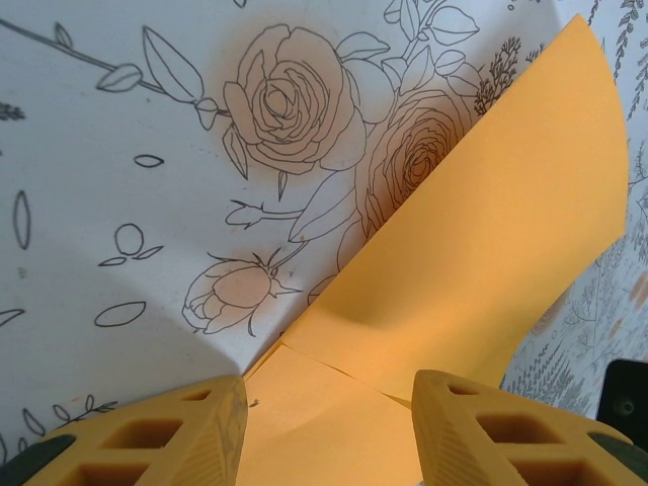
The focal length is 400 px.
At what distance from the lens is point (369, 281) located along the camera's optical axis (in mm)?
100

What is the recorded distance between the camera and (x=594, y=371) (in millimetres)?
338

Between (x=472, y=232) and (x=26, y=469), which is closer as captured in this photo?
(x=26, y=469)

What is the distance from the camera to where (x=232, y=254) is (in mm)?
79

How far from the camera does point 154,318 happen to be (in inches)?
2.91

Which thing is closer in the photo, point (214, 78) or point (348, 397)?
point (214, 78)

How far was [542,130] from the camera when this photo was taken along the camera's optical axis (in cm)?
11.1

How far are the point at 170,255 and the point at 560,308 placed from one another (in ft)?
0.713

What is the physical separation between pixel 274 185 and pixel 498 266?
8.6 cm

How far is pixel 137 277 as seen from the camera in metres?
0.069

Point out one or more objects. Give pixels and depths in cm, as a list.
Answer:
- paper (486, 233): 11.8 cm

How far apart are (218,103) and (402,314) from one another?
73mm

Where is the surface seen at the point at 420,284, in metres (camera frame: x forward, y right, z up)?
(0.109, 0.028, -0.011)

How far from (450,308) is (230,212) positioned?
7.8cm

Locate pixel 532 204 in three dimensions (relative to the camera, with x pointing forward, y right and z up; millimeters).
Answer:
(125, 67, 12)

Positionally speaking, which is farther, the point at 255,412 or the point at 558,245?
the point at 558,245

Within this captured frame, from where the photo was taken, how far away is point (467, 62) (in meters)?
0.099

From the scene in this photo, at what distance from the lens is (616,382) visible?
0.183m
